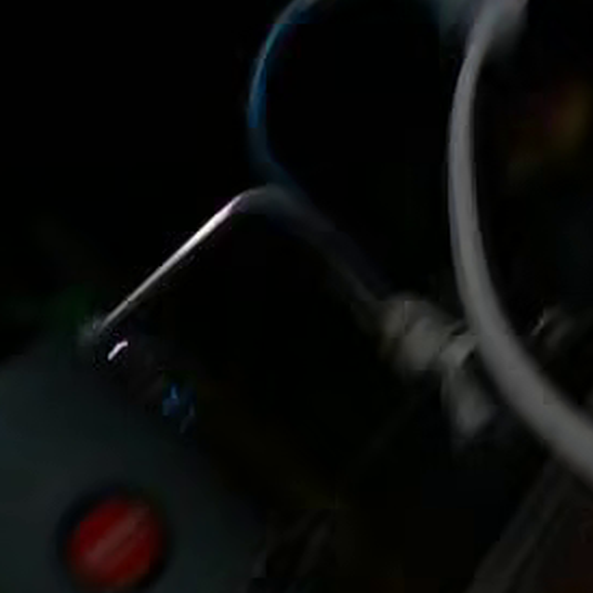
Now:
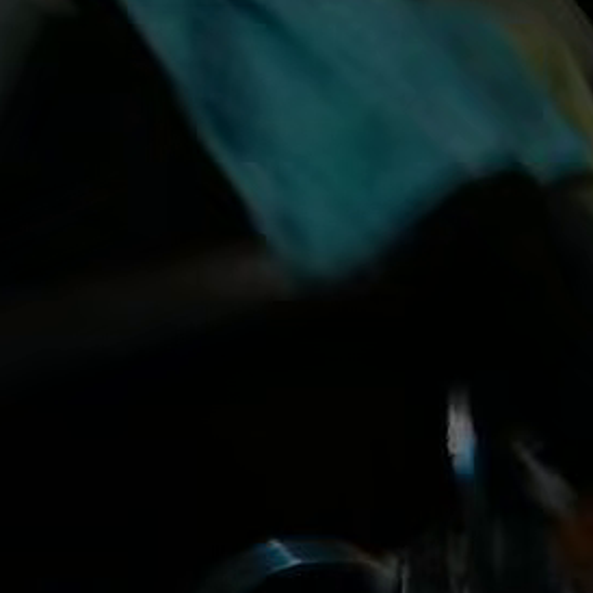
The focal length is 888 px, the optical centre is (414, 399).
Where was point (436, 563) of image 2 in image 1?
on the gripper
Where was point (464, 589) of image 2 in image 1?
on the gripper
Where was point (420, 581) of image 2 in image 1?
on the gripper
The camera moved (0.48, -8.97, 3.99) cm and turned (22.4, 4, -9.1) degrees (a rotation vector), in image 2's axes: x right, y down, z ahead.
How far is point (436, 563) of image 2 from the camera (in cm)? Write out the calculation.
Match in image 1: it moves with the camera, so can't triangulate
Estimated depth ≈ 9.8 cm
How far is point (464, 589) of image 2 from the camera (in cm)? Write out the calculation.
Match in image 1: it moves with the camera, so can't triangulate
Estimated depth ≈ 9.4 cm
